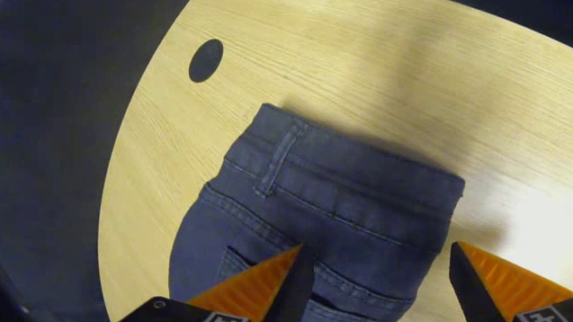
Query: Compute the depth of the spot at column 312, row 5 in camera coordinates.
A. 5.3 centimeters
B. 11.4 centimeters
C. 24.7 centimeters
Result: C.
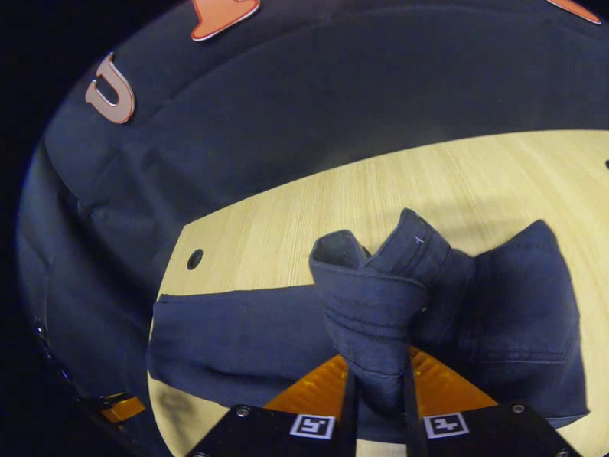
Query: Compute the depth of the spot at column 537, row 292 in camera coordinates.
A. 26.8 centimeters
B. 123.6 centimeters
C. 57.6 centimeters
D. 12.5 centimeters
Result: D.
